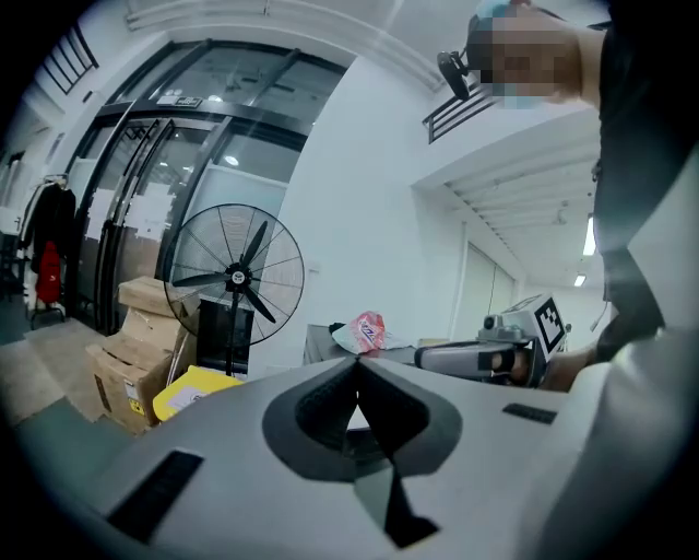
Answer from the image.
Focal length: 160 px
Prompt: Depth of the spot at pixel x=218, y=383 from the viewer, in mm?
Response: 559 mm

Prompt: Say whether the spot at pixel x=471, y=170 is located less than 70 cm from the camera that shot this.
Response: no

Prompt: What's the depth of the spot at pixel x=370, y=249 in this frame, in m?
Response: 1.468 m

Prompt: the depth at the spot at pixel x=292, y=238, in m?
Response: 0.957 m

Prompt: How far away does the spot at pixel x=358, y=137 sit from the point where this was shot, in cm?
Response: 134.6 cm

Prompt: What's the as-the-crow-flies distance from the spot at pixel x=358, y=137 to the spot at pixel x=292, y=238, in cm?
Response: 130.5 cm

